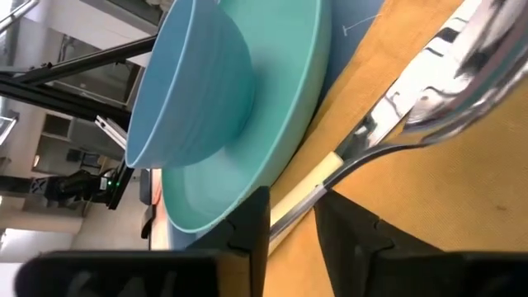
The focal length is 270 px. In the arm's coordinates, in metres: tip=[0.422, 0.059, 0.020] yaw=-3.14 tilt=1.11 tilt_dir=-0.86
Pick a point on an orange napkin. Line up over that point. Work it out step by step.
Orange napkin: pixel (462, 198)
Going straight down, the gripper lands at: (336, 203)
Offset right in the picture ≈ 0.050 m
Offset up in the picture ≈ -0.006 m
Picture right, in the arm's axes = (cos(yaw), sin(yaw)) = (cos(-3.14), sin(-3.14)) = (-1.000, -0.002)
Picture up, in the arm's axes = (-sin(yaw), cos(yaw)) = (0.002, -1.000)
Move = offset right × picture right + offset up × picture up = 0.050 × (-1.000, -0.002) + (-0.006) × (0.002, -1.000) = (-0.050, 0.006) m
Goal = tip + move = (0.422, 0.059) + (-0.050, 0.006) = (0.372, 0.065) m
Distance to move = √((-0.050)² + 0.006²) = 0.050 m
Lined up before the move (within 0.02 m)? 0.050 ≥ 0.02, so no
